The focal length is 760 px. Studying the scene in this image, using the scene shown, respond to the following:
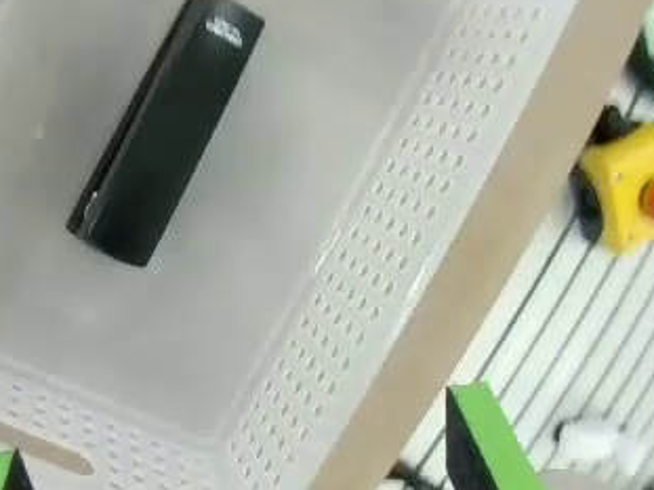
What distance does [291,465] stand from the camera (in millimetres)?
333

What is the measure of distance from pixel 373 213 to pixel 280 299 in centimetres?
6.4

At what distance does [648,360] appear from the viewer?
23.64 inches

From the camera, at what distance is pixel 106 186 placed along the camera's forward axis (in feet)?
0.969

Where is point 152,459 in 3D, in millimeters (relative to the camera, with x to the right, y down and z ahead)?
(-80, 102, 343)

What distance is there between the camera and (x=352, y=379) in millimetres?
326

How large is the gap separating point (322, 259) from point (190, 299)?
0.068 meters

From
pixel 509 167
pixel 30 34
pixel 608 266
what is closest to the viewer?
pixel 30 34

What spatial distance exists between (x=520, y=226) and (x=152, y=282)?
0.193 meters

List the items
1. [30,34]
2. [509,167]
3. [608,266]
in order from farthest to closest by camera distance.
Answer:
[608,266], [509,167], [30,34]

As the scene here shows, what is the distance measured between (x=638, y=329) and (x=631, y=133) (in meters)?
0.173

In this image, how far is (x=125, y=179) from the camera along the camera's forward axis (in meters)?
0.297

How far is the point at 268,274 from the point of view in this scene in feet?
1.228

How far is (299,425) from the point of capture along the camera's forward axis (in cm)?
33.8

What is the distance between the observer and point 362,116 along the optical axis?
1.219ft

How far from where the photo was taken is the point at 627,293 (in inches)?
22.99

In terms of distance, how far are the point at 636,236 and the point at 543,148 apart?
0.561 ft

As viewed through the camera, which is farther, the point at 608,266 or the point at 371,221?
the point at 608,266

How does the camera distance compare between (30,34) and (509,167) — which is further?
(509,167)

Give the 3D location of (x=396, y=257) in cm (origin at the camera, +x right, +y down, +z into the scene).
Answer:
(3.1, 0.6, 33.8)

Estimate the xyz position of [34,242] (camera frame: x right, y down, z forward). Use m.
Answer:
(-0.131, -0.001, 0.327)

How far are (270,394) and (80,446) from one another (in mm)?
94
